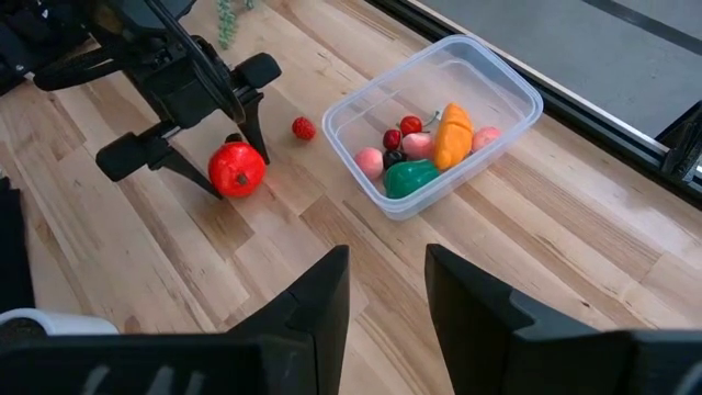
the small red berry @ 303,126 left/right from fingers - Left: 0.07 m.
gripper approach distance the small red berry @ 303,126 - 0.32 m.
